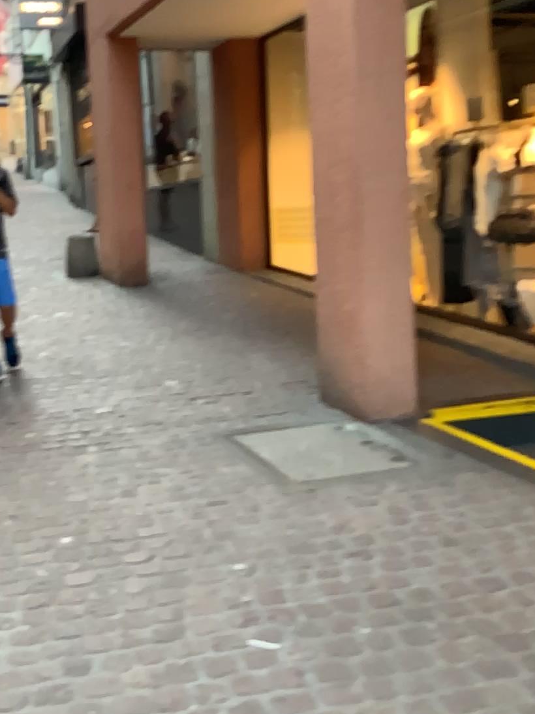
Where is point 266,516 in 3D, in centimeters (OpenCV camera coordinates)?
(-1, 57, 371)

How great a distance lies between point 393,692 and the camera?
256 centimetres

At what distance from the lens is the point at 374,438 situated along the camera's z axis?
4.70 metres

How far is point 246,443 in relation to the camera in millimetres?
4602

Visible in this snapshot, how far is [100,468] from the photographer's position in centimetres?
427

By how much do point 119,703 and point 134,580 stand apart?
2.26 ft

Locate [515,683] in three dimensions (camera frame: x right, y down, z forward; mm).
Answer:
(595, 782, 2588)

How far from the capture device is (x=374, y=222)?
15.8 feet

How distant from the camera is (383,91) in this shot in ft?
15.5

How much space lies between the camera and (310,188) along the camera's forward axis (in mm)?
4929

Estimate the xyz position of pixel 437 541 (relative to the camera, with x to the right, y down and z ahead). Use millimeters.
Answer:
(553, 599, 3464)

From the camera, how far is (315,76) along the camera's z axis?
4.75 metres

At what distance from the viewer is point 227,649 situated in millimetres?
2779
